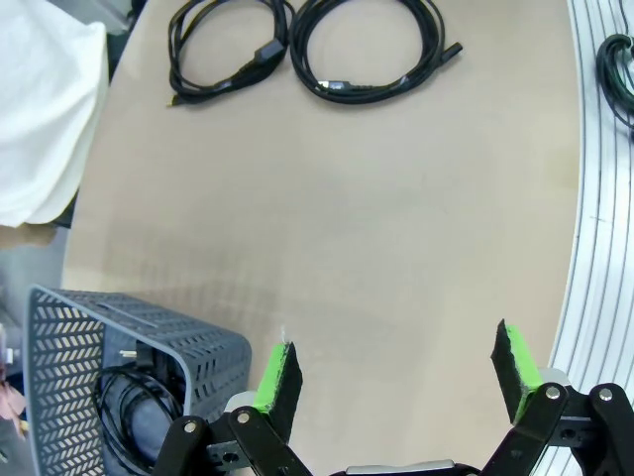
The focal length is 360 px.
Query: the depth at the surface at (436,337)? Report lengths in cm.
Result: 30.9
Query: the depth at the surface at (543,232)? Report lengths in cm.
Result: 29.3
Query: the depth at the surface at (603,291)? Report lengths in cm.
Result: 27.2
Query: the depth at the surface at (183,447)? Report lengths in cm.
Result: 8.1
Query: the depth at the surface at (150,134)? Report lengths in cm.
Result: 40.0
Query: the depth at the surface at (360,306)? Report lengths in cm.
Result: 32.7
